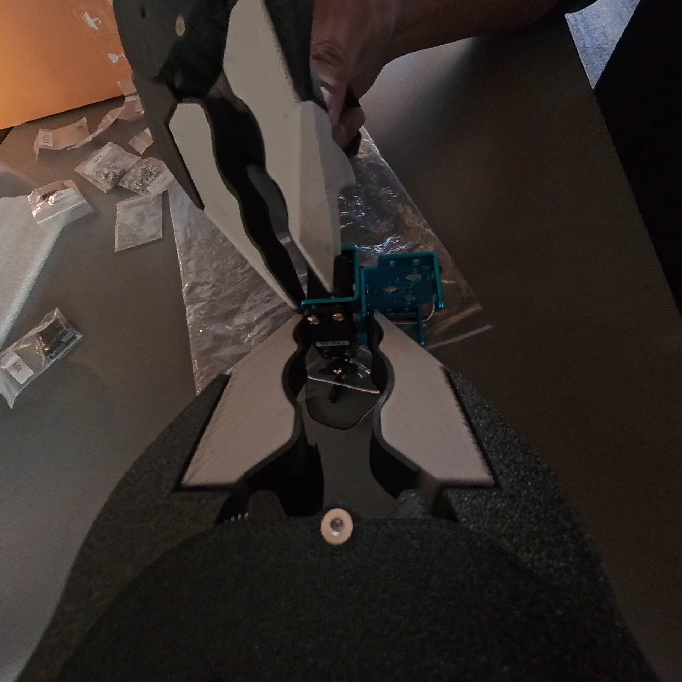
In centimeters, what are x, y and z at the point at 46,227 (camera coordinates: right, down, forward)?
(-24.7, -9.5, 24.0)

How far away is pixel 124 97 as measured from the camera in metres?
0.315

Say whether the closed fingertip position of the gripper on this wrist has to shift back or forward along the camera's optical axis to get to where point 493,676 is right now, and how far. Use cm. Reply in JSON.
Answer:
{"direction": "back", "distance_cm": 11.6}

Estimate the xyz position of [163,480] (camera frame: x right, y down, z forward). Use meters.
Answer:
(-0.039, 0.031, 0.063)

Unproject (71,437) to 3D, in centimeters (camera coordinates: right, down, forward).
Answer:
(-16.5, 5.9, 17.6)

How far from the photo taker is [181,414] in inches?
3.09

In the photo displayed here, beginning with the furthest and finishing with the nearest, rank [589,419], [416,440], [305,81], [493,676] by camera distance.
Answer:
[589,419]
[305,81]
[416,440]
[493,676]

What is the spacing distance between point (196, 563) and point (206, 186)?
0.135m

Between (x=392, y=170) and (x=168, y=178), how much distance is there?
192 mm

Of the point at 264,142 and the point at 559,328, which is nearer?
the point at 264,142

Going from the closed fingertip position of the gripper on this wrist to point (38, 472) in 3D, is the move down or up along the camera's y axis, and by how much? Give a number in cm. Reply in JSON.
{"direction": "down", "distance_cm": 9.3}

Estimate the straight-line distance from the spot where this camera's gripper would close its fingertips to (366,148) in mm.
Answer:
164

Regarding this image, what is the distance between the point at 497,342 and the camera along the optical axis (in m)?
0.161

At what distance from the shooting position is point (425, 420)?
77 mm

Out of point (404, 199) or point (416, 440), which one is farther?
point (404, 199)

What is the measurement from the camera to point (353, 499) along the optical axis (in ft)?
0.468

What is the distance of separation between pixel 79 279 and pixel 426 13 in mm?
323

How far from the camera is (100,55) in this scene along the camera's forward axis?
0.282 m

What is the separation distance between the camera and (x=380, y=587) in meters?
0.044

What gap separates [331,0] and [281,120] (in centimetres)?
9.5

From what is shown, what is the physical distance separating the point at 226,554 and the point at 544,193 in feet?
0.826

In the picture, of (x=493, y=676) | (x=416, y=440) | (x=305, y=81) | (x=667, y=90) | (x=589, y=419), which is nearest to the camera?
(x=493, y=676)

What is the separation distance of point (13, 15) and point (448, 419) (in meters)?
0.473

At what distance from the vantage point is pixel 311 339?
127 mm

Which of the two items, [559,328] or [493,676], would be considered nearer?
[493,676]

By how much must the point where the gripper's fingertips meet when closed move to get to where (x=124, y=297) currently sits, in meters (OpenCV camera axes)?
(-0.160, -0.018, 0.058)

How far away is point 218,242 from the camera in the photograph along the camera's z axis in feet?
0.714
